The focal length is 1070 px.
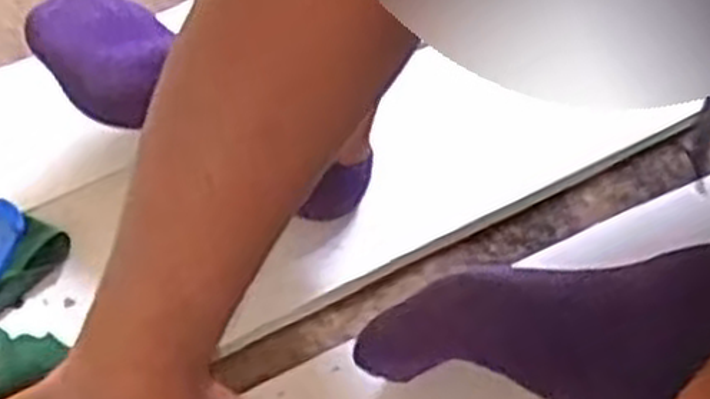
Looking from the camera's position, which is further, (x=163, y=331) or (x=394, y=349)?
(x=394, y=349)

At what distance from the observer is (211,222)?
42.7 centimetres

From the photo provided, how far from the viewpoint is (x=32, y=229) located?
2.210 feet

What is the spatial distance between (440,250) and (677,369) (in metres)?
0.17

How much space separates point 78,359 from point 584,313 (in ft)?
0.89

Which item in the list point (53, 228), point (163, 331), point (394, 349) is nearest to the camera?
point (163, 331)

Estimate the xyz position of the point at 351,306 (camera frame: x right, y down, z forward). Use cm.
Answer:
(-0.2, 6.7, 67.0)

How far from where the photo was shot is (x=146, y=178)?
1.381 feet

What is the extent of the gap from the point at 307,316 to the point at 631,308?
19.6 centimetres

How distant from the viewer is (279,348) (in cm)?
65.0

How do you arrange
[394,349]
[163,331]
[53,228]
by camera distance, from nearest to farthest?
[163,331] → [394,349] → [53,228]

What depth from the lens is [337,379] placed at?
63.0 centimetres

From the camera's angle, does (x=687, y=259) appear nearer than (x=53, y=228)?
Yes

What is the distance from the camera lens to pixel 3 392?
595 millimetres

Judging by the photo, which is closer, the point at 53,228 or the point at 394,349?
the point at 394,349

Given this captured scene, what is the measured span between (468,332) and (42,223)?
285 mm

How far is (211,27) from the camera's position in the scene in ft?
1.33

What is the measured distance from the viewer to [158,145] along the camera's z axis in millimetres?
414

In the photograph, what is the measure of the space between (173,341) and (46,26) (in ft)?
0.97

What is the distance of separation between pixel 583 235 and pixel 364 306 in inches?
5.72

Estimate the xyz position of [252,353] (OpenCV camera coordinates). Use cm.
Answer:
(-6.2, 9.3, 64.5)

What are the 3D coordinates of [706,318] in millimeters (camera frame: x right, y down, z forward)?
(188, 63, 579)

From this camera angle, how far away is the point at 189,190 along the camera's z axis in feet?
1.38
